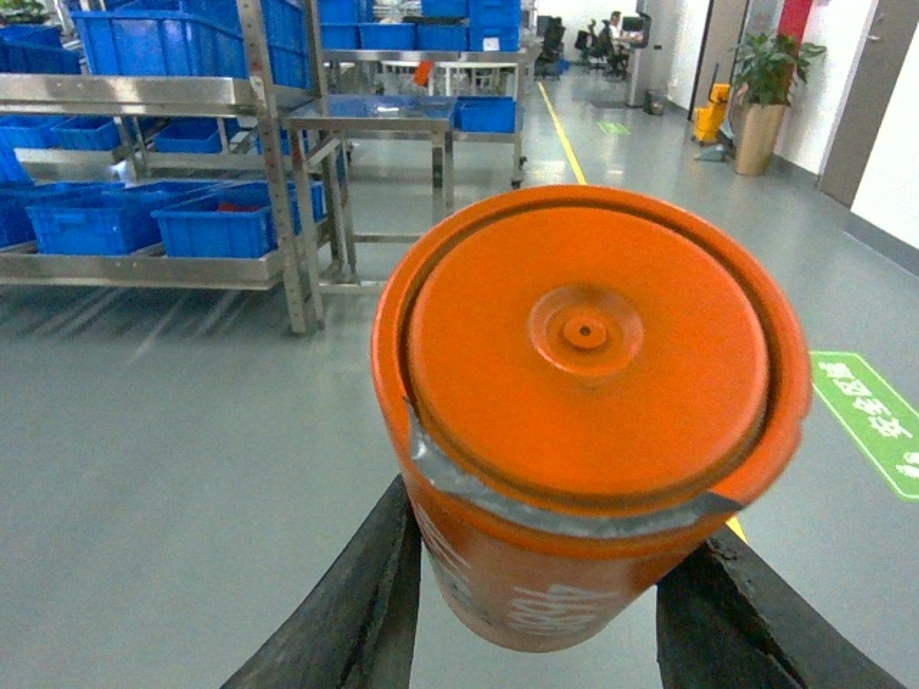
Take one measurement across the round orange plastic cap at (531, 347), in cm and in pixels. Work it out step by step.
True span ≈ 4.7 cm
Edges: (431, 228), (696, 545)
Span in the image = sqrt((696 - 431)^2 + (545 - 228)^2) = 413 px
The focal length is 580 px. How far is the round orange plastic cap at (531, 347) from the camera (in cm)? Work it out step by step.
Depth = focal length * true span / span in the image = 580 * 4.7 / 413 = 6.6 cm
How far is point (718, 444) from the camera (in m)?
0.06
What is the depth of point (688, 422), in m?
0.06
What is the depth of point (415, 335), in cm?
6.5
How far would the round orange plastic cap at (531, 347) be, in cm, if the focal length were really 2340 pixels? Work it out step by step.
Depth = focal length * true span / span in the image = 2340 * 4.7 / 413 = 26.6 cm
